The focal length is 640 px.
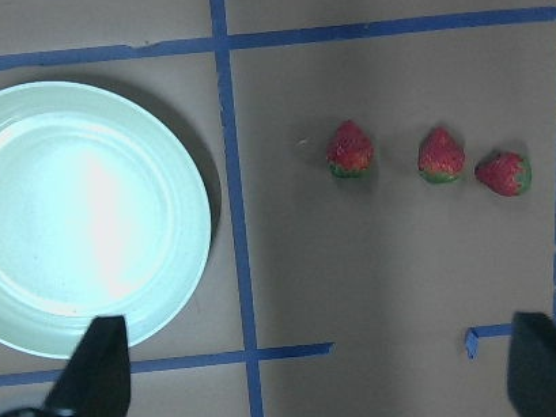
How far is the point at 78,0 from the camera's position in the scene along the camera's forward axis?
408mm

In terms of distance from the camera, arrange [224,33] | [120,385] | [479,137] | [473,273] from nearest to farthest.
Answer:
[120,385] < [224,33] < [479,137] < [473,273]

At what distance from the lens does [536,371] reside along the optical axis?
13.2 cm

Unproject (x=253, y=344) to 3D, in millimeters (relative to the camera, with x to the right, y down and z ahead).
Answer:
(-19, 103, 488)

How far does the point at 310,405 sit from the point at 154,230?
0.187 m

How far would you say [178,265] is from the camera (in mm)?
454

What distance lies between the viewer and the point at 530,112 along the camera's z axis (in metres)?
0.447

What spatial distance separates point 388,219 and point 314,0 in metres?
0.163

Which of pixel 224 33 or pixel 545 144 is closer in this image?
pixel 224 33

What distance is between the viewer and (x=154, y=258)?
457 millimetres

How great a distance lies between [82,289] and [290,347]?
0.160 metres

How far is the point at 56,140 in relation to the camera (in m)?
0.430

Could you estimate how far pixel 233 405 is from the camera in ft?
1.647

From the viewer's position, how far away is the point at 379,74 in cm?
43.3

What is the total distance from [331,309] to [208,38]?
0.217 metres

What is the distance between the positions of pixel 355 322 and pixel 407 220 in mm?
88

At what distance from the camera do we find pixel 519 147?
1.489 ft

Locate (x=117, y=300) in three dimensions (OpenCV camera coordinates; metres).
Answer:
(-0.117, 0.067, 0.465)

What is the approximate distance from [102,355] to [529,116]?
39.5 centimetres

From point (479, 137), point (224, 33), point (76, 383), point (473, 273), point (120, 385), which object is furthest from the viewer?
point (473, 273)

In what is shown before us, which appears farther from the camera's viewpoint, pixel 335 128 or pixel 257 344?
pixel 257 344

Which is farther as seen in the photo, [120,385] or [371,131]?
[371,131]

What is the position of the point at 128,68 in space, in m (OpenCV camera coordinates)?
(-0.100, -0.094, 0.423)
